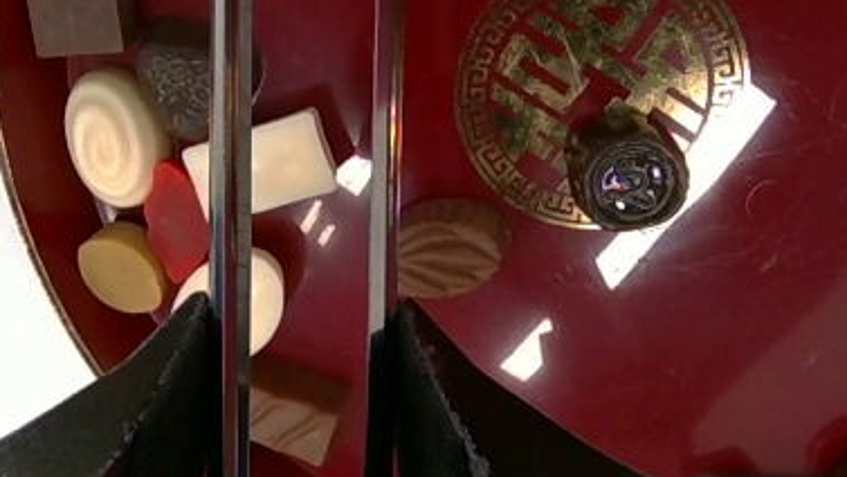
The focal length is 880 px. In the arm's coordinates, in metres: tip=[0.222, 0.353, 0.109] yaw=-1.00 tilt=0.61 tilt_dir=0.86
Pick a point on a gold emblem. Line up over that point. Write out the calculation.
Gold emblem: at (596, 28)
Spot straight below the gripper: (374, 185)
Gap right in the image ~ 0.052 m
Gap up in the image ~ 0.043 m
Image right, in the arm's axes = (cos(yaw), sin(yaw)) = (cos(-1.00), sin(-1.00)) = (0.540, -0.841)
Image up, in the arm's axes = (-sin(yaw), cos(yaw)) = (0.841, 0.540)
Move = gap right * image right + gap up * image up = 0.052 * (0.540, -0.841) + 0.043 * (0.841, 0.540) = (0.064, -0.021) m
Goal = tip + move = (0.222, 0.353) + (0.064, -0.021) = (0.286, 0.332) m
Distance to move = sqrt(0.064**2 + (-0.021)**2) = 0.067 m
Lined up before moving (within 0.02 m)? 0.067 >= 0.02, so no
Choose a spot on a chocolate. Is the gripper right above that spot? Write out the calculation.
Chocolate: at (82, 12)
Spot straight below the gripper: (374, 185)
Gap right in the image ~ -0.071 m
Gap up in the image ~ 0.045 m
Image right, in the arm's axes = (cos(yaw), sin(yaw)) = (cos(-1.00), sin(-1.00)) = (0.540, -0.841)
Image up, in the arm's axes = (-sin(yaw), cos(yaw)) = (0.841, 0.540)
Move = gap right * image right + gap up * image up = -0.071 * (0.540, -0.841) + 0.045 * (0.841, 0.540) = (0.000, 0.084) m
Goal = tip + move = (0.222, 0.353) + (0.000, 0.084) = (0.222, 0.437) m
Distance to move = sqrt(0.000**2 + 0.084**2) = 0.084 m
Lined up (within 0.02 m)? 0.084 >= 0.02, so no
